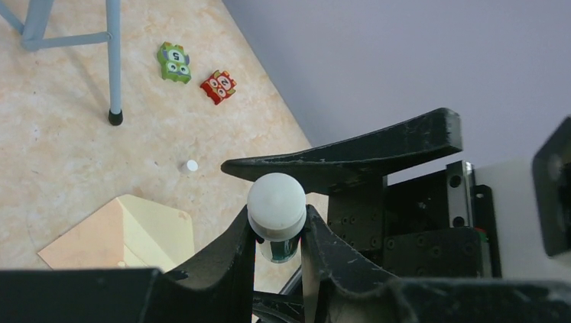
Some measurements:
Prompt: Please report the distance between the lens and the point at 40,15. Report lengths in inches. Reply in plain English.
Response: The distance from the camera to the point at 40,15 is 15.1in.

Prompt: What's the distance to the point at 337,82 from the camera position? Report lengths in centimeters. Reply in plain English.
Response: The point at 337,82 appears at a camera distance of 77.3cm.

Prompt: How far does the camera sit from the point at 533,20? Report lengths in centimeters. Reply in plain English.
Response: The point at 533,20 sits 55.2cm from the camera.

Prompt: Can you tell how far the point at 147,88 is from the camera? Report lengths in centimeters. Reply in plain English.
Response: The camera sees the point at 147,88 at a depth of 55.1cm.

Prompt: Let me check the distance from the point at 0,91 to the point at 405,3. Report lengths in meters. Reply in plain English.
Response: The direct distance between the point at 0,91 and the point at 405,3 works out to 0.667m.

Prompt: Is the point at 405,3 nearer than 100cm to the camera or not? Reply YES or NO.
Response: YES.

